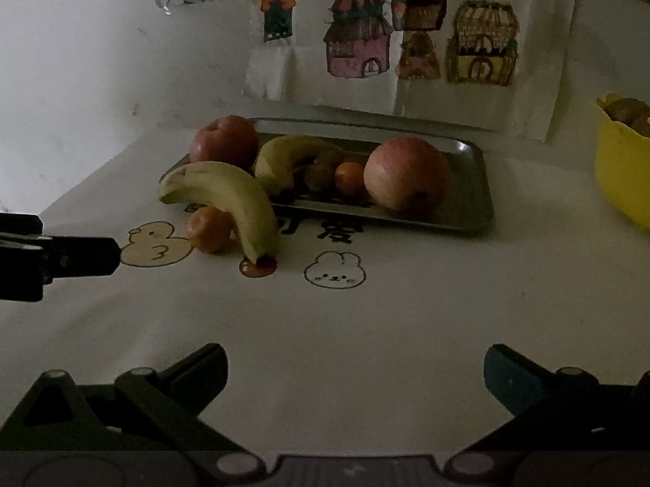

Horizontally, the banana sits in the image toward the left.
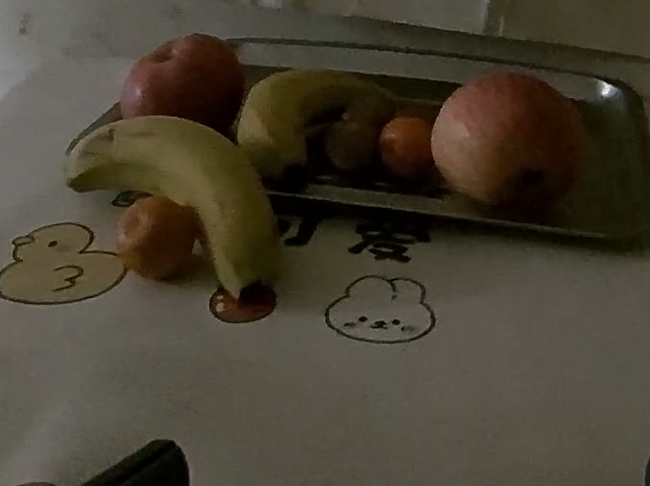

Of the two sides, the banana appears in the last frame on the left.
